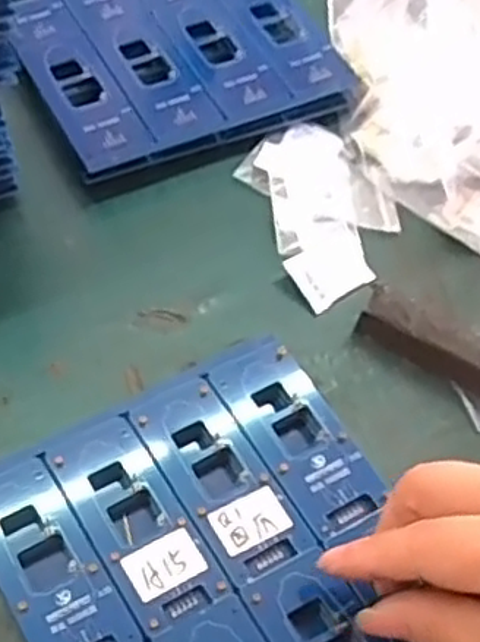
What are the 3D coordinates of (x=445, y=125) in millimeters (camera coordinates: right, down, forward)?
(104, -98, 479)

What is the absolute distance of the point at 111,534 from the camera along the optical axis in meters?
0.332

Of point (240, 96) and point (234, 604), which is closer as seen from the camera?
point (234, 604)

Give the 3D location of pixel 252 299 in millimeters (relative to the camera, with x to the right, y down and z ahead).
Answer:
(5, -9, 422)

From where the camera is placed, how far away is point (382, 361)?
0.418 m

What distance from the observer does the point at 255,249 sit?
0.435 metres

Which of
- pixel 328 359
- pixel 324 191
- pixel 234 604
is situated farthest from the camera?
pixel 324 191

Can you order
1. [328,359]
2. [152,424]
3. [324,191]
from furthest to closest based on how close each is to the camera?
[324,191]
[328,359]
[152,424]

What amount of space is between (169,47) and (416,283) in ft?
0.619

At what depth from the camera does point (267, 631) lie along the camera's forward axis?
0.320 meters

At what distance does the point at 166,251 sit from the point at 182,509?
14.3 centimetres

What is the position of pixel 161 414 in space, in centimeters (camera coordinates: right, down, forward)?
(-3.4, 4.1, 36.7)

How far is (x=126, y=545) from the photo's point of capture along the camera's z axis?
1.085 ft

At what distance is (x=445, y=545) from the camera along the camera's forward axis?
0.938 ft

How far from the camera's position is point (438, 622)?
0.961 feet

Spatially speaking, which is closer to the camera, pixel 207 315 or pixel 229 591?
pixel 229 591

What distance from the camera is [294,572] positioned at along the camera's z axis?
0.337 metres

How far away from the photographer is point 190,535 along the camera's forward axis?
0.337 metres

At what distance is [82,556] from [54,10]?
317mm

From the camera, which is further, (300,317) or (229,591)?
(300,317)

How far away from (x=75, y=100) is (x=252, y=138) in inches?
3.81

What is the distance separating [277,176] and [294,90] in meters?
0.057

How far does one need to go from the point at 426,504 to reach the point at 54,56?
12.41 inches
